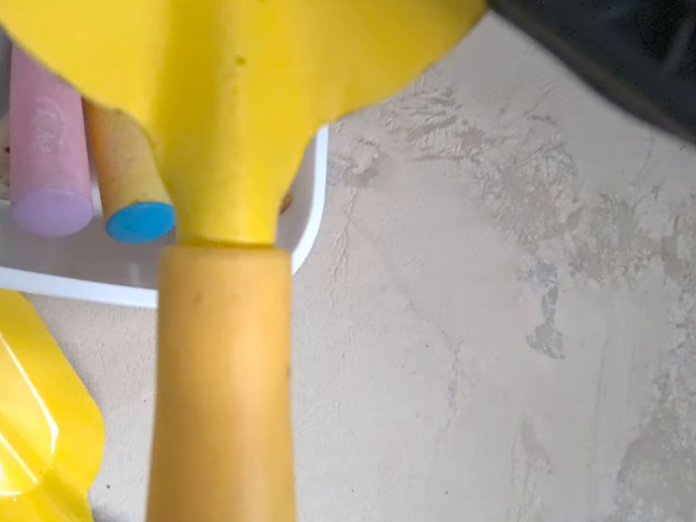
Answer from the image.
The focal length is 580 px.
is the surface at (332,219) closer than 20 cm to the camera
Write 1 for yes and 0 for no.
0

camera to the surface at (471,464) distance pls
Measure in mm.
About 340 mm.

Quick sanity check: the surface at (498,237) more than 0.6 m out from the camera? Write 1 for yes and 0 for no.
0

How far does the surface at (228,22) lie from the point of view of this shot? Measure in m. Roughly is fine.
About 0.08 m.

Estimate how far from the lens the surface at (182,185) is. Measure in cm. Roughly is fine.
About 7 cm.

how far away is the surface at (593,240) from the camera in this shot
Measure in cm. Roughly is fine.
About 43 cm.

